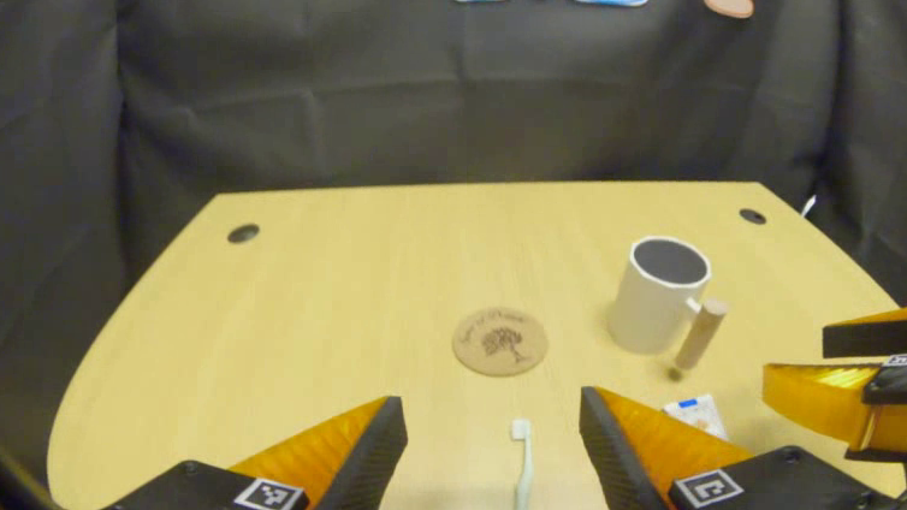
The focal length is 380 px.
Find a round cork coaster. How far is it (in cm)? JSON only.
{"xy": [499, 336], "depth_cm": 38.0}
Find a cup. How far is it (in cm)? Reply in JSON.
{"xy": [659, 308], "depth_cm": 32.2}
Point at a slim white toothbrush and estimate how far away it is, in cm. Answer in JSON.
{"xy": [520, 422], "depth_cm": 28.3}
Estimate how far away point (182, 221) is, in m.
0.77
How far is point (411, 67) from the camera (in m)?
0.70
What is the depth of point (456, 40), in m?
0.68
